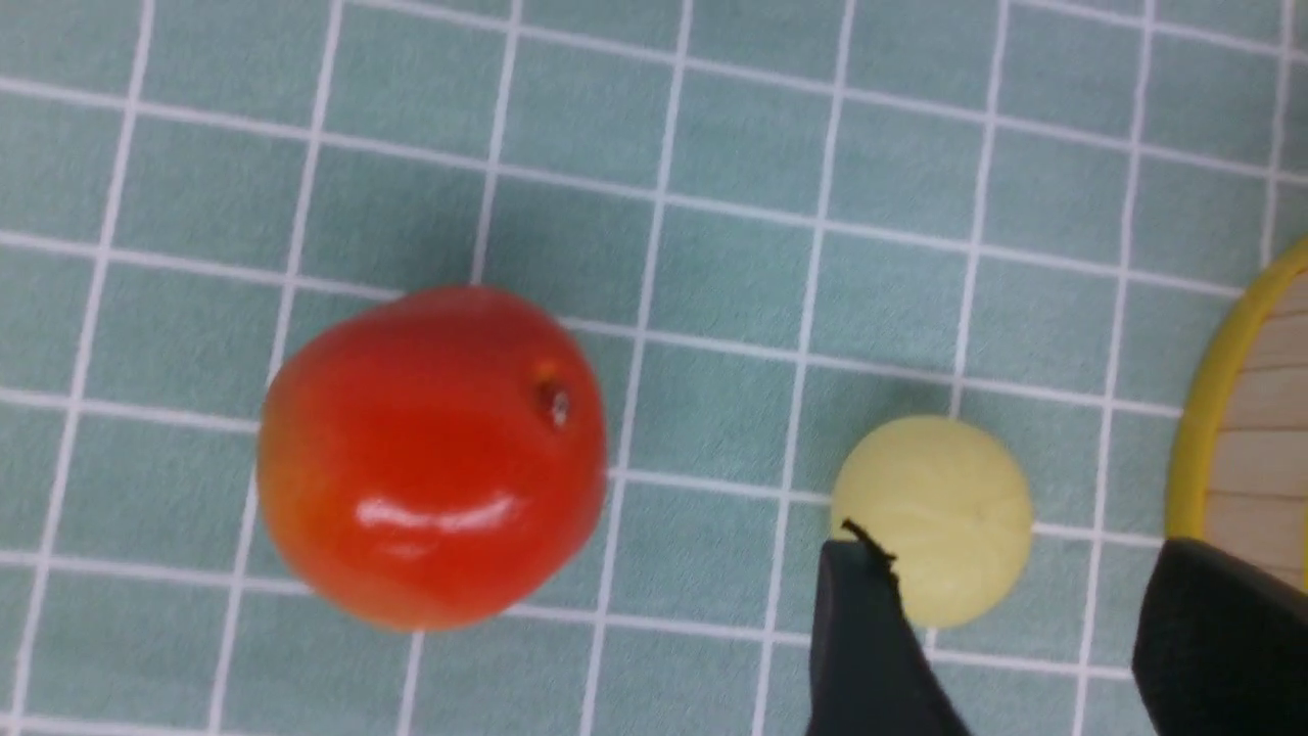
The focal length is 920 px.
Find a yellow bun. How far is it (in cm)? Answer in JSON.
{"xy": [933, 492], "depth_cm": 23.6}
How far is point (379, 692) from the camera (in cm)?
24.4
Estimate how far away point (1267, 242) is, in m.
0.29
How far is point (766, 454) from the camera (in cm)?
26.3
